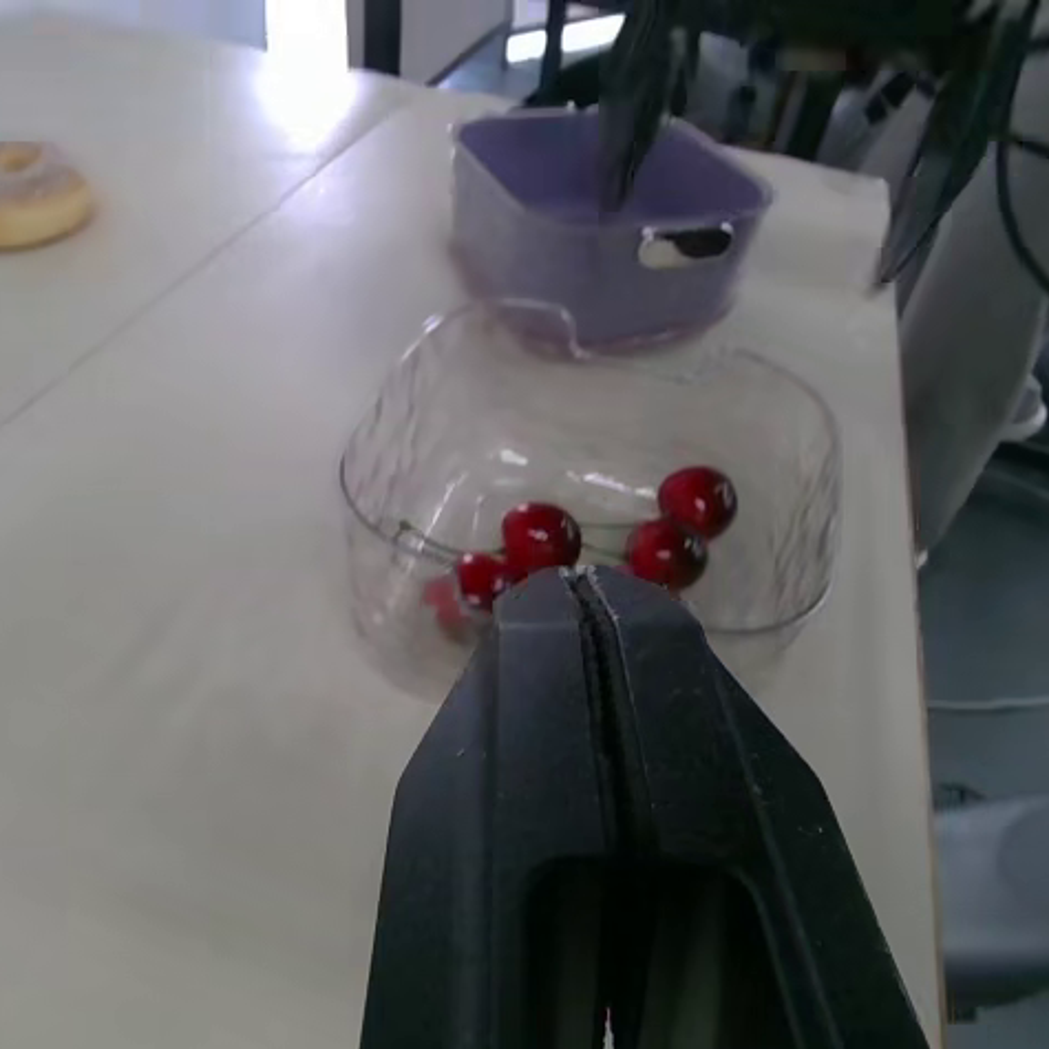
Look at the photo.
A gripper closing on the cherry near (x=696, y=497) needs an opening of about 3.2 cm.
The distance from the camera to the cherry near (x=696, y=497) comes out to 34.8 cm.
